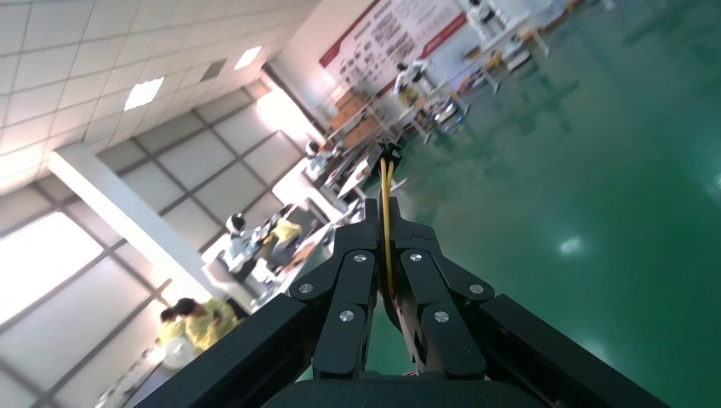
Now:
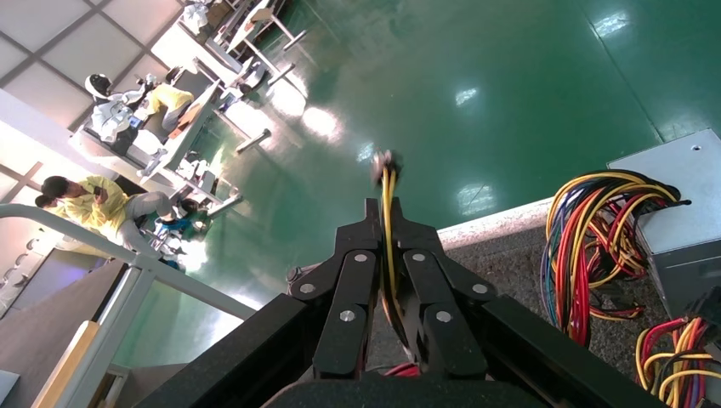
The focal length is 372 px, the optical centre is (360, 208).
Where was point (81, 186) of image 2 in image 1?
[203, 307]
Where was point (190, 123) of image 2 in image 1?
[304, 261]
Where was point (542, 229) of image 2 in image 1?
out of view
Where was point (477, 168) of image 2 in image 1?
[600, 332]
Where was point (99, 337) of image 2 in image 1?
out of view
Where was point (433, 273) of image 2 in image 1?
on the gripper
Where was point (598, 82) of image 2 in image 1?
out of view
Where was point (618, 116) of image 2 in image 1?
out of view
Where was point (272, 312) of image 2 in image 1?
on the gripper
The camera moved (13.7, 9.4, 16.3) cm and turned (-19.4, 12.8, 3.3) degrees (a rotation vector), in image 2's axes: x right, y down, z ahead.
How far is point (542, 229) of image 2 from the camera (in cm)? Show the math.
Match in image 1: out of view, so can't triangulate
Estimated depth ≈ 40.2 cm
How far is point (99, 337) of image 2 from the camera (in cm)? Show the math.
Match in image 1: out of view, so can't triangulate
Estimated depth ≈ 64.4 cm
